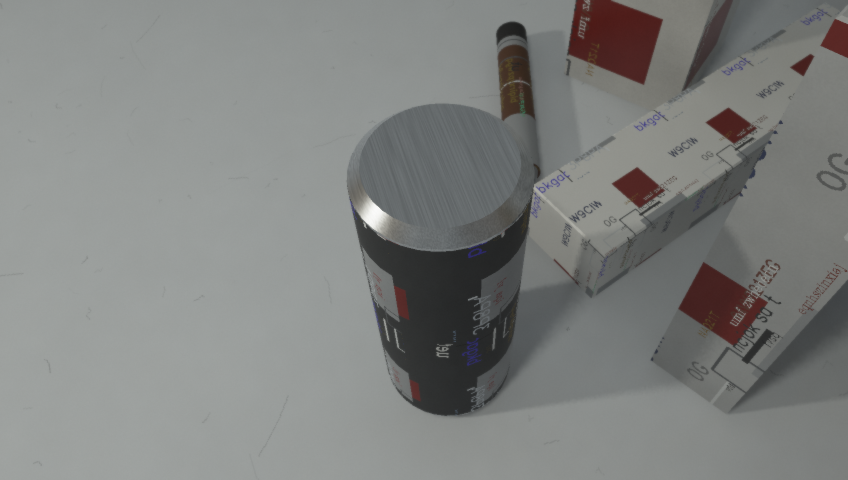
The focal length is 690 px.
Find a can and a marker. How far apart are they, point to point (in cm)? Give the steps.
Can: pixel (443, 248), depth ≈ 18.1 cm
Marker: pixel (517, 86), depth ≈ 37.1 cm
Gap across the image ≈ 9.5 cm
Depth gap = 37.1 − 18.1 = 19.0 cm
Straight-line distance = √(gap across the image² + depth gap²) = √(9.5² + 19.0²) = 21.2 cm
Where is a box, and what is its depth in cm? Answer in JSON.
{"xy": [671, 162], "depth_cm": 31.3}
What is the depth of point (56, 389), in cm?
30.5
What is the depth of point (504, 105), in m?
0.369
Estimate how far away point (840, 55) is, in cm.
15.5
